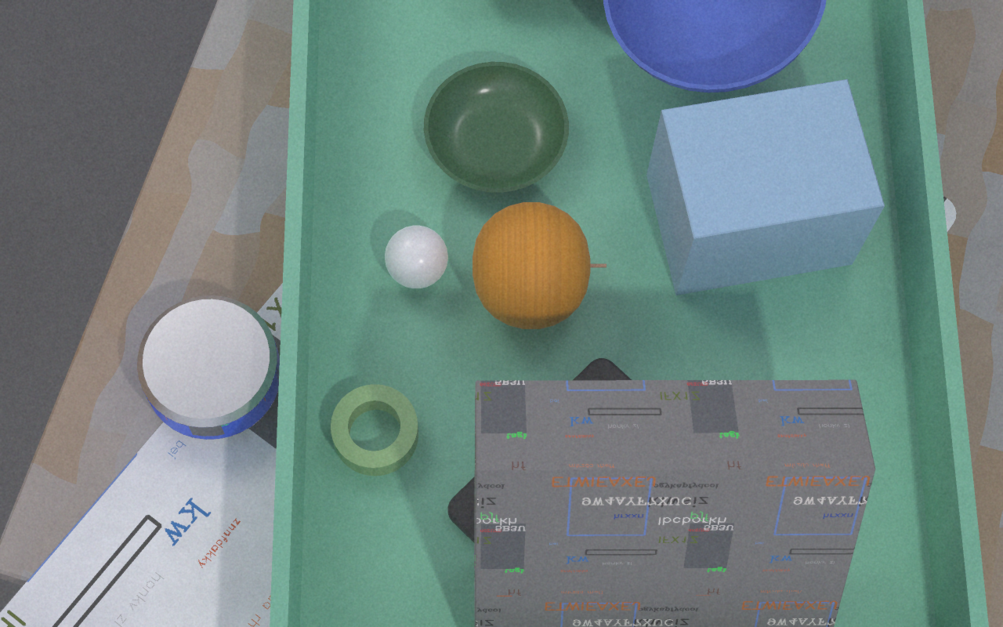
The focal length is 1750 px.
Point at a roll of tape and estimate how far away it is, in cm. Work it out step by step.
Pixel: (363, 404)
Opposite edges: (374, 384), (374, 475)
Size in the image = 475 - 384 = 91 px
Real size ~ 5.6 cm
Depth = focal length * real size / size in the image = 1750 * 5.6 / 91 = 107.7 cm
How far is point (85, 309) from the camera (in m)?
2.12
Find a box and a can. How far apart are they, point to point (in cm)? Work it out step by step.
Box: pixel (762, 186), depth ~ 104.0 cm
Can: pixel (209, 367), depth ~ 106.0 cm
Offset across the image ~ 35.0 cm
Depth offset = 106.0 - 104.0 = 2.0 cm
Straight-line distance = sqrt(offset across the image**2 + depth offset**2) = sqrt(35.0**2 + 2.0**2) = 35.1 cm
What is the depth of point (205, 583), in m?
1.05
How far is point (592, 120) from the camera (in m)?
1.16
